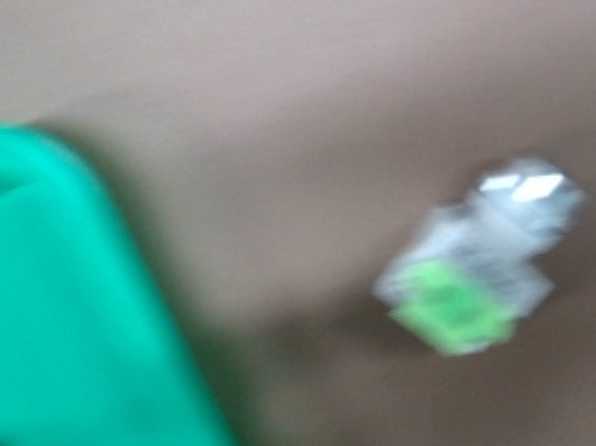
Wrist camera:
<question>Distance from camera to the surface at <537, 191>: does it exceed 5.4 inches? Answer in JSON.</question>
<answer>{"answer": true}</answer>
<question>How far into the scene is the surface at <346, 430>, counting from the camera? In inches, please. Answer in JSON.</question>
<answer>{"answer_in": 10.7}</answer>
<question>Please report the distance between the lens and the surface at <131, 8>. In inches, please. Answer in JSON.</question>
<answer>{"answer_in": 9.4}</answer>
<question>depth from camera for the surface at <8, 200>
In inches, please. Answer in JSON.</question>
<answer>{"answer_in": 10.0}</answer>
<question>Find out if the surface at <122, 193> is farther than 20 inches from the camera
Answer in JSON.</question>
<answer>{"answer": false}</answer>
